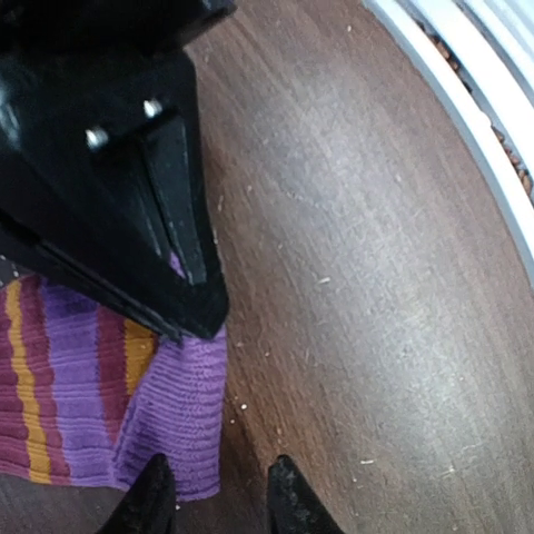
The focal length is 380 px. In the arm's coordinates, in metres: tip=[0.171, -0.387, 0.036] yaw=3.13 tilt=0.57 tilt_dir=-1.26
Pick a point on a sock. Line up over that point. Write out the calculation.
Sock: pixel (25, 381)
Spot straight below the gripper: (236, 443)
Offset right in the picture ≈ -0.079 m
Offset up in the picture ≈ 0.017 m
Picture right, in the arm's axes = (cos(yaw), sin(yaw)) = (cos(3.13), sin(3.13)) = (-1.000, 0.012)
Picture up, in the arm's axes = (-sin(yaw), cos(yaw)) = (-0.012, -1.000)
Move = offset right × picture right + offset up × picture up = -0.079 × (-1.000, 0.012) + 0.017 × (-0.012, -1.000) = (0.079, -0.018) m
New position = tip + move = (0.171, -0.387) + (0.079, -0.018) = (0.250, -0.405) m
Distance to move = √(0.079² + (-0.018)²) = 0.081 m
Lined up already (within 0.02 m)? 0.081 ≥ 0.02, so no
